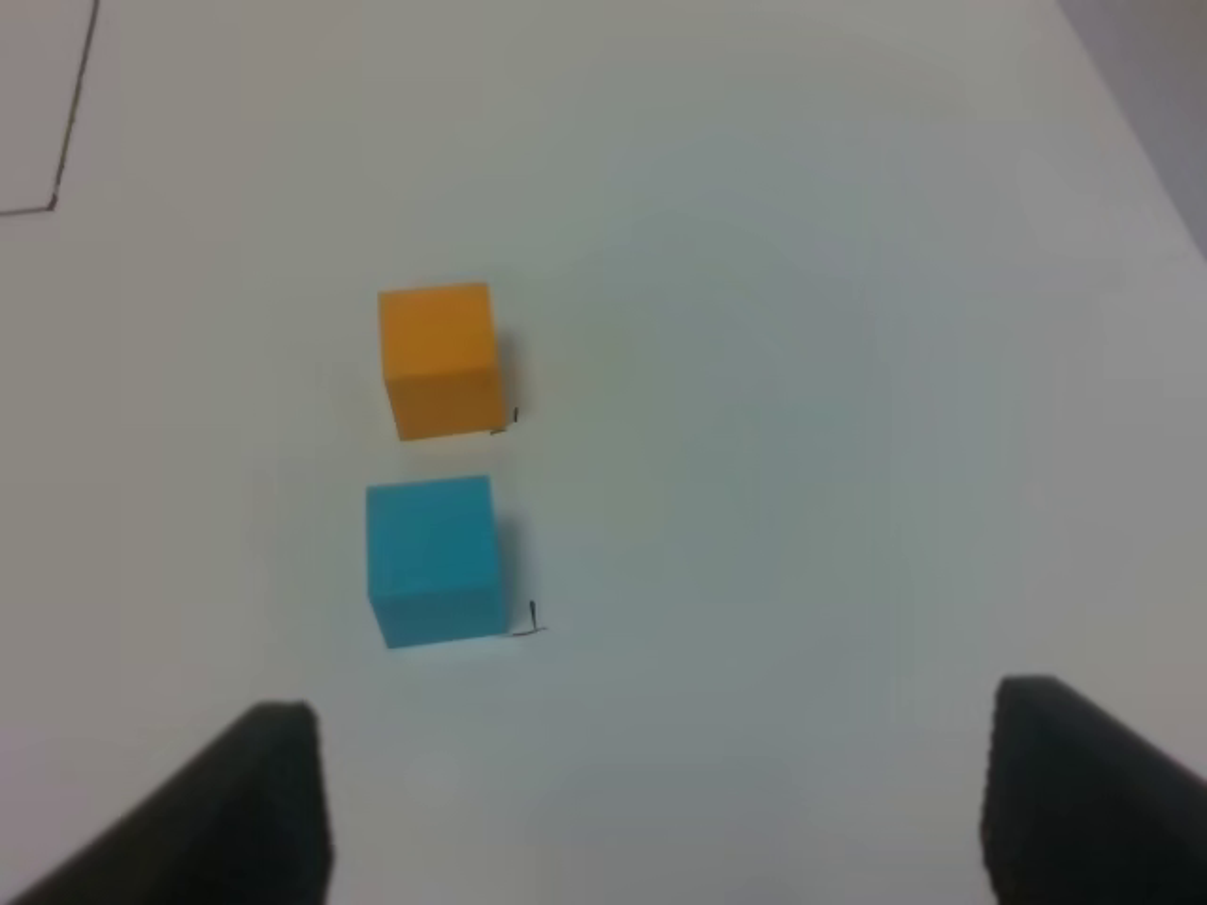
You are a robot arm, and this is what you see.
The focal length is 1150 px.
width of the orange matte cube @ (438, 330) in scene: 3.9 centimeters
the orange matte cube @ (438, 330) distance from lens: 41.0 centimeters
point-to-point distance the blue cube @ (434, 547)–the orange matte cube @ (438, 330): 8.8 centimeters
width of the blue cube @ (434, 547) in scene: 4.0 centimeters
